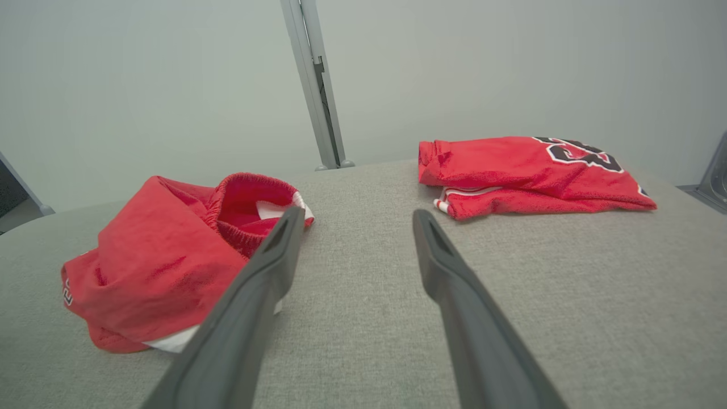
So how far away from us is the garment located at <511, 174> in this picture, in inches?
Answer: 10.8
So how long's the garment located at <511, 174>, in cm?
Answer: 21.1
